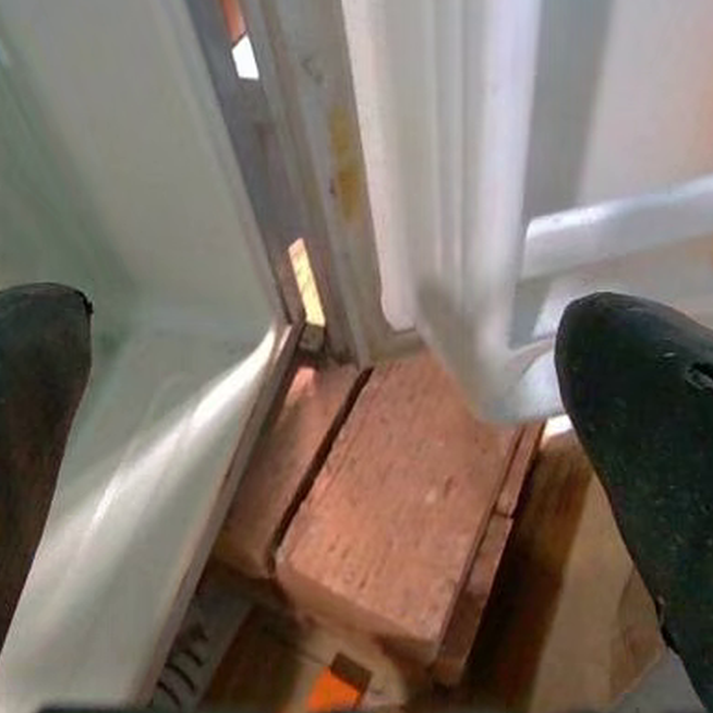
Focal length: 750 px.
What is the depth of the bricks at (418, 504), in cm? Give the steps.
True size ≈ 9.0 cm
Opposite edges: (327, 458), (482, 537)
Apparent size = √((482 - 327)² + (537 - 458)²) = 174 px
Distance from the camera = focal length · true size / apparent size = 750 · 9.0 / 174 = 38.8 cm
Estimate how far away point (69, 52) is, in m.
0.278
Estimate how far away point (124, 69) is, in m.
0.277
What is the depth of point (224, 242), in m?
0.351
